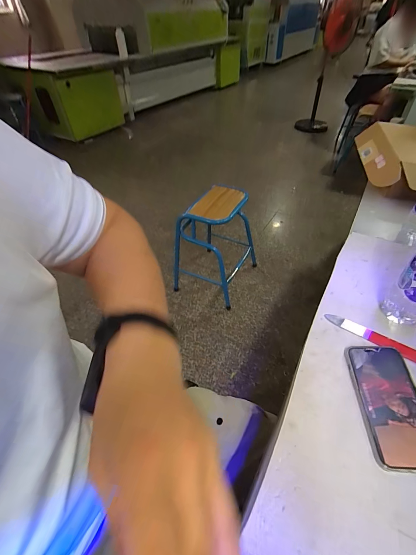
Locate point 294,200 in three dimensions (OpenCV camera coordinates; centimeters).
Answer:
(68.6, -59.1, 206.3)

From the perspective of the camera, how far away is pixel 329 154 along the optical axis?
8.189 feet

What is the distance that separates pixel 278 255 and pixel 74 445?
1542 millimetres

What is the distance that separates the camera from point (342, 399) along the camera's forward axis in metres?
0.352

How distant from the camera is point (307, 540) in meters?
0.261

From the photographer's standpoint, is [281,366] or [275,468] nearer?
[275,468]

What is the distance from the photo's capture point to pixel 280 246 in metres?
1.698

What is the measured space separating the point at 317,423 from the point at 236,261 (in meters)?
1.433

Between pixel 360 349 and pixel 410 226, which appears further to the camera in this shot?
pixel 410 226

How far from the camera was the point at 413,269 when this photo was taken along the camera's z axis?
0.375 meters

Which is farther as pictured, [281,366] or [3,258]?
[281,366]

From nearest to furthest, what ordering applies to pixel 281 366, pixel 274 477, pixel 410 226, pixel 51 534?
pixel 51 534
pixel 274 477
pixel 410 226
pixel 281 366

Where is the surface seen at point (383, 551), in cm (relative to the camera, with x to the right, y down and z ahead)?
(18.2, 28.3, 25.1)

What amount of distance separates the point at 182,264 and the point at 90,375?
1.444m

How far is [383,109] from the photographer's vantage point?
2076 millimetres

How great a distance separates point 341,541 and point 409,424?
161mm

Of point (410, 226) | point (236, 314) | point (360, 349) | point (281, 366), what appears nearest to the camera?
point (360, 349)

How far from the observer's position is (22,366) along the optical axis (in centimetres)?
22.2

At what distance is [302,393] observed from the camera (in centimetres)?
36.5

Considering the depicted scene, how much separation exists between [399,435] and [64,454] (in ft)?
1.288

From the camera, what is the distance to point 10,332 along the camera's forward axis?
0.208m

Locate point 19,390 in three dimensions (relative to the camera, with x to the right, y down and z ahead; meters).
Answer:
(-0.155, 0.095, 0.225)

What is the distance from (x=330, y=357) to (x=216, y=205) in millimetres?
1087
